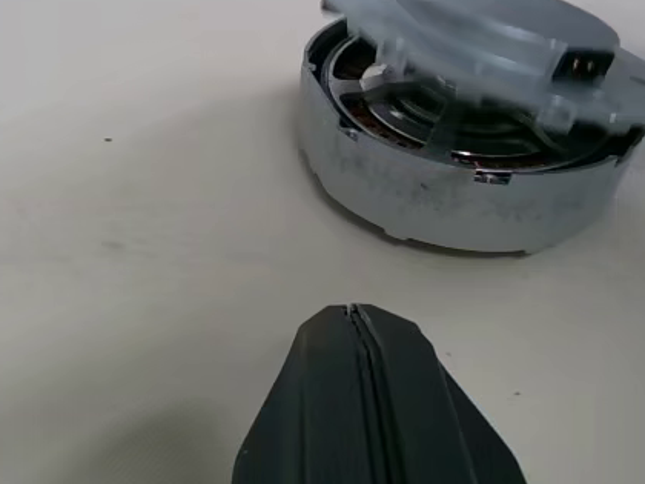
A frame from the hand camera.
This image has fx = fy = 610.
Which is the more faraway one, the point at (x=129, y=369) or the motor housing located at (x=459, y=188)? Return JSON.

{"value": "motor housing located at (x=459, y=188)"}

